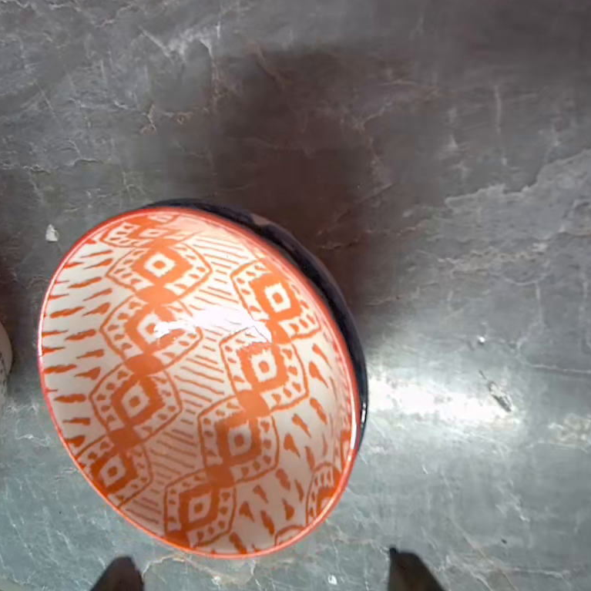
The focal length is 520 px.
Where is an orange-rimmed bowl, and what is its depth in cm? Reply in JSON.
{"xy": [197, 370], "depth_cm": 22.5}
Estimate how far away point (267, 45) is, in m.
0.203
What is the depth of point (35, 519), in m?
0.332
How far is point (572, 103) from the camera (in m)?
0.172
